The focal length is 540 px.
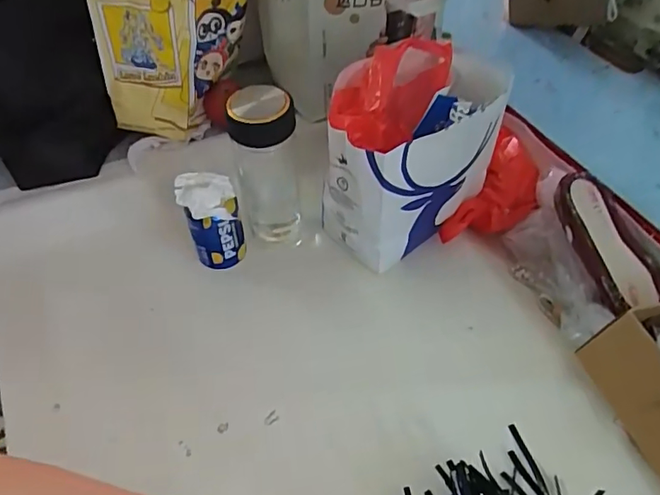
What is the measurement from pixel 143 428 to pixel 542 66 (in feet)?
2.830

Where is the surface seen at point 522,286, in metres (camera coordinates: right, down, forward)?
(0.261, 0.053, 0.730)

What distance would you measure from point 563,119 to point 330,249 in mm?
460

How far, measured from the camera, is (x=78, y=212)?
2.420ft

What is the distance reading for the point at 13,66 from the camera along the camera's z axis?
27.29 inches

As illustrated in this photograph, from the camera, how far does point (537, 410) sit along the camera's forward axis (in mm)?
578

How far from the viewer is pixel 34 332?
669mm

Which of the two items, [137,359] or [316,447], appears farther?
[137,359]

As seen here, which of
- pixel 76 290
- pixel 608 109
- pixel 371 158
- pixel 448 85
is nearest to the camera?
pixel 371 158

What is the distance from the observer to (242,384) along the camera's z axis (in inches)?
24.70

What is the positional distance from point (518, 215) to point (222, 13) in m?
0.491

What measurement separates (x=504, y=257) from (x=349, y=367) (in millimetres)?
277

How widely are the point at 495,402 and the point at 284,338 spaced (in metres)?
0.254

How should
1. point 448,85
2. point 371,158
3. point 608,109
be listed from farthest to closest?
point 608,109 → point 448,85 → point 371,158

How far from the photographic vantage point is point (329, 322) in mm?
673

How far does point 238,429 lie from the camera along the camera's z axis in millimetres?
589

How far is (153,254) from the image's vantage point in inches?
28.77

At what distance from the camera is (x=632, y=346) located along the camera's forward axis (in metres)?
0.544

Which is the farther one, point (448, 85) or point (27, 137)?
point (27, 137)

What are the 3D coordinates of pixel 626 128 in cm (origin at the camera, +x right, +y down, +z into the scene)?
(46.0, -18.5, 83.7)

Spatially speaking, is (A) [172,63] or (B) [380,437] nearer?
(B) [380,437]

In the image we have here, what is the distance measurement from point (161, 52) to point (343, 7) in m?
0.245

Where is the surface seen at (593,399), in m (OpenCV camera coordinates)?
(0.286, 0.165, 0.584)
